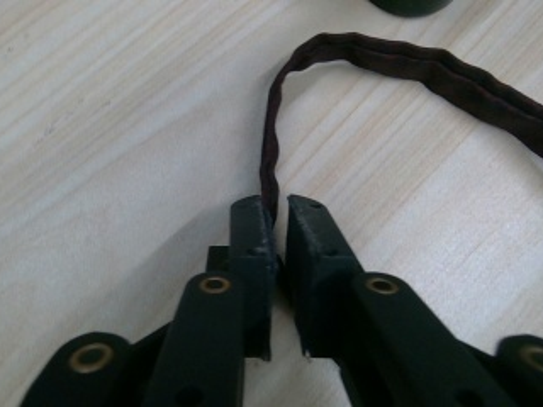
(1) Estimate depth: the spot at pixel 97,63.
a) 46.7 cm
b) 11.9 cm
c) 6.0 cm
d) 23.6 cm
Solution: b)
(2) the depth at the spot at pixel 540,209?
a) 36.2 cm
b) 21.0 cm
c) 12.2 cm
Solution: c)
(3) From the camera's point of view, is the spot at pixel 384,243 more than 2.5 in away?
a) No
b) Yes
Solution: b)
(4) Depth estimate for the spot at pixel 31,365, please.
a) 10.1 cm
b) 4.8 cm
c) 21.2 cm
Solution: a)
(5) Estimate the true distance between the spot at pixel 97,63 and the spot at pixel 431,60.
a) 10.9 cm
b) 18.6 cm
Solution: a)
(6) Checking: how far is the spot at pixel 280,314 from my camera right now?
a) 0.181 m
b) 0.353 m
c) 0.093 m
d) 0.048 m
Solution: c)
